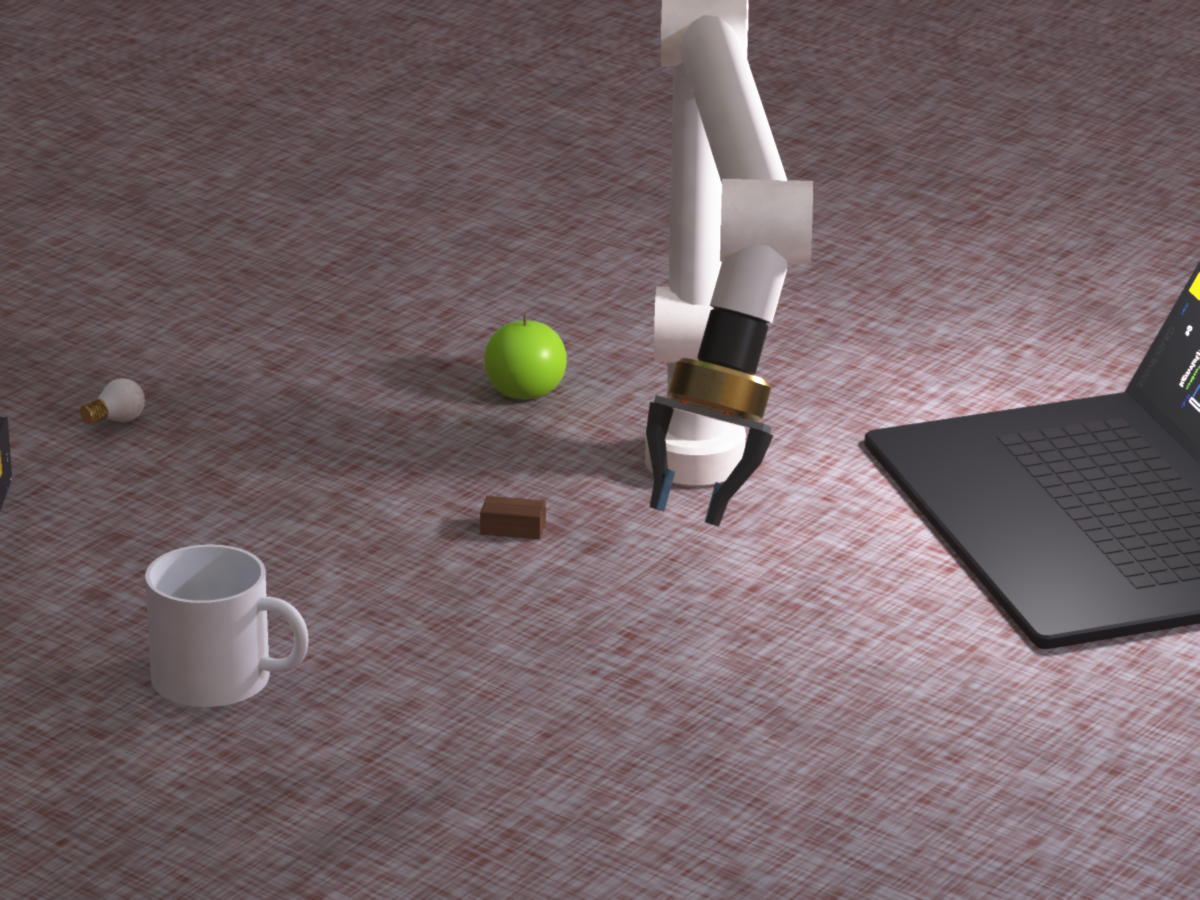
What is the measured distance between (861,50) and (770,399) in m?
0.797

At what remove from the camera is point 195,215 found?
362.9 centimetres

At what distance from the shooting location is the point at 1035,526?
307.9 centimetres

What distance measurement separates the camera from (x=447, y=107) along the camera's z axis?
3.861 metres

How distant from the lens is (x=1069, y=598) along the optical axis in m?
2.978

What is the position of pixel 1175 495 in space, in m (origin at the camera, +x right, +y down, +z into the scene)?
(0.454, 0.036, 3.126)

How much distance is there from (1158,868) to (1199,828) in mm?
61

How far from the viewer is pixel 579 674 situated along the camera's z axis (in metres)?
2.899

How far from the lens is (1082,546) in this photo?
305.1 centimetres

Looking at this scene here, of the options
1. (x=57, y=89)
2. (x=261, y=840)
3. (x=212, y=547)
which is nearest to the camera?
(x=261, y=840)

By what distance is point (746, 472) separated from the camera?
2.851m

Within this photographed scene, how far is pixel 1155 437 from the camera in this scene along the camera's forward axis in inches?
126.57

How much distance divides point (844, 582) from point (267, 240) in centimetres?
79.5

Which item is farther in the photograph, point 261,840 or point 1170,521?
point 1170,521

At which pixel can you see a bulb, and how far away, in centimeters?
(115, 403), 323.3 centimeters

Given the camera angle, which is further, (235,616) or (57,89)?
(57,89)

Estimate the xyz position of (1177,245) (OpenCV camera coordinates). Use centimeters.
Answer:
(52.2, -18.5, 358.0)

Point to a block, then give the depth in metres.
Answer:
(513, 517), 3.076 metres

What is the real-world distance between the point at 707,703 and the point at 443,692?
192mm
